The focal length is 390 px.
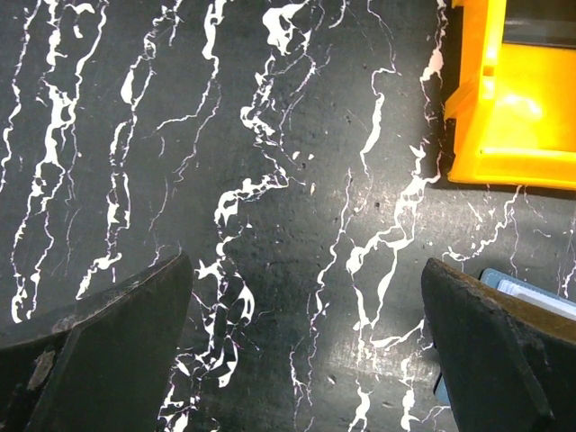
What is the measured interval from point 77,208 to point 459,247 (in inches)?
11.73

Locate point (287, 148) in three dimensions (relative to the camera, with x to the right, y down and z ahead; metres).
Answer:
(0.000, -0.052, 0.303)

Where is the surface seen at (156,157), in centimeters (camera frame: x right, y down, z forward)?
(-10.3, -4.6, 31.2)

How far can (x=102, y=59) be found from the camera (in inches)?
12.69

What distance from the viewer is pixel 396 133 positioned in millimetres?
295

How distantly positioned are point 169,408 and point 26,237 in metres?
0.176

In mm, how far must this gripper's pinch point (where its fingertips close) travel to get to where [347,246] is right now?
150

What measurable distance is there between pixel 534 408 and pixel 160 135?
11.83 inches

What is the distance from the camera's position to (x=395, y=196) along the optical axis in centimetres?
29.2

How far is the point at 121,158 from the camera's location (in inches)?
12.40

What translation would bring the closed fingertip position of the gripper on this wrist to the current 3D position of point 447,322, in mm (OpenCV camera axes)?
(44, 14, -30)

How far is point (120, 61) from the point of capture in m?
0.321

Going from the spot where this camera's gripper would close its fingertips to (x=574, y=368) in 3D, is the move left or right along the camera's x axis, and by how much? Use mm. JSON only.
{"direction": "right", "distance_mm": 41}

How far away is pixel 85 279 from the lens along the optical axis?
0.311 meters

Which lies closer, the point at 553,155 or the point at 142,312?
the point at 142,312

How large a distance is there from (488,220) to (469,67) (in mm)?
111

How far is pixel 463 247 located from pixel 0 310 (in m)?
0.364

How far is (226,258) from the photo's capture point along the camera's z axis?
0.302 meters

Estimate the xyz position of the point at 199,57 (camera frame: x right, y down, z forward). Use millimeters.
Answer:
(-70, -127, 315)

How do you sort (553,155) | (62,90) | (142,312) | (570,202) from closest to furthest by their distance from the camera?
1. (142,312)
2. (553,155)
3. (570,202)
4. (62,90)

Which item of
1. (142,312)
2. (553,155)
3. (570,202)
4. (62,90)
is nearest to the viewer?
(142,312)

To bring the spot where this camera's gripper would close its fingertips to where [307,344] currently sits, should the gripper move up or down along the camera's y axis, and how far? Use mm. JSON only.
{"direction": "down", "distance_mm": 77}

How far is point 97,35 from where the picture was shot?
324mm

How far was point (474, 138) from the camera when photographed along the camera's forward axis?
0.232 metres

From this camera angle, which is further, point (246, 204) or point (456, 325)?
point (246, 204)

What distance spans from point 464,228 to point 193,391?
0.786 ft

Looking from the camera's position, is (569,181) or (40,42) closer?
(569,181)
